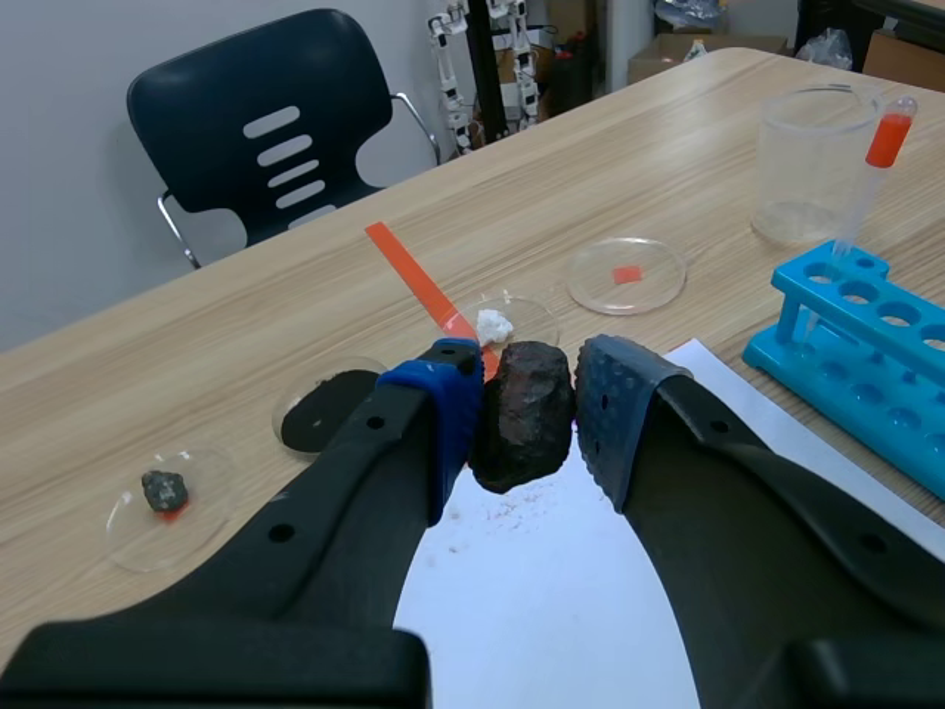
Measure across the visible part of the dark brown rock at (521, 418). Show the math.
Actual size: about 2.2 cm
Edges: (482, 410), (570, 428)
Size in pixels = sqrt((570 - 482)^2 + (428 - 410)^2) = 90 px
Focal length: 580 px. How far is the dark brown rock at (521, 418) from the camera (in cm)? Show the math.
Depth = focal length * actual size / size in pixels = 580 * 2.2 / 90 = 14.2 cm
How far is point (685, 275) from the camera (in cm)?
44.0
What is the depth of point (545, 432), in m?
0.138
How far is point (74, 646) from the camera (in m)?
0.051
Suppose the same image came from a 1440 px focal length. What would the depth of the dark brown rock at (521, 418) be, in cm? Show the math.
Depth = focal length * actual size / size in pixels = 1440 * 2.2 / 90 = 35.2 cm
